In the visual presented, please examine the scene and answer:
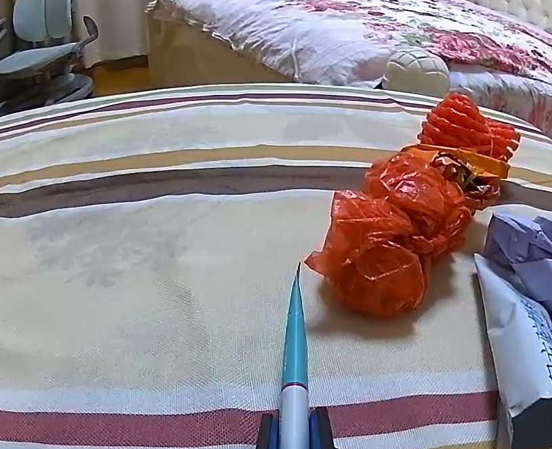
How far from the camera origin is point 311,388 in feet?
0.422

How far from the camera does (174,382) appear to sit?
0.129 meters

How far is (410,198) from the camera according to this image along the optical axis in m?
0.154

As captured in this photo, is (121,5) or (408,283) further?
(121,5)

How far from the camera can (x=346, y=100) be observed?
348mm

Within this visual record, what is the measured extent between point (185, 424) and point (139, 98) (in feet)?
0.998

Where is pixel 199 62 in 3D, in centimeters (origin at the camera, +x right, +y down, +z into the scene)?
(-24.1, -53.0, 125.1)

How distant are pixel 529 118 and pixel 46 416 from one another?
87.3cm

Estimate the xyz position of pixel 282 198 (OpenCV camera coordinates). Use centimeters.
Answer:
(0.3, -1.4, 21.7)

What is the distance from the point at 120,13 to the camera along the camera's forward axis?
230.1cm

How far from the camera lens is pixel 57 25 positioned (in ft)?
6.104

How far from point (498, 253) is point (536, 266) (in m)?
0.022

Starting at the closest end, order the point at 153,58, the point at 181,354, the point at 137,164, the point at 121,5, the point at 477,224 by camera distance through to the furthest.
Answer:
the point at 181,354
the point at 477,224
the point at 137,164
the point at 153,58
the point at 121,5

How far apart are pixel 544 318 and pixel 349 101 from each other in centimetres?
25.6

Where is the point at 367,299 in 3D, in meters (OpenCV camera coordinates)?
(0.033, 0.027, 0.147)

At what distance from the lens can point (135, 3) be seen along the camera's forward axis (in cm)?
228.7

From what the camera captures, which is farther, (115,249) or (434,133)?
(434,133)

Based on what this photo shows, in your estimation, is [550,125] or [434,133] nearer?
[434,133]

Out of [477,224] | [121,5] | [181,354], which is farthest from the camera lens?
[121,5]

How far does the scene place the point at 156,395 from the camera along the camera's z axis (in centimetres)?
12.4

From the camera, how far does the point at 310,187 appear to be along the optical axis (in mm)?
226

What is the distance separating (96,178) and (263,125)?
0.120m

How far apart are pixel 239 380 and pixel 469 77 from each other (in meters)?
0.645
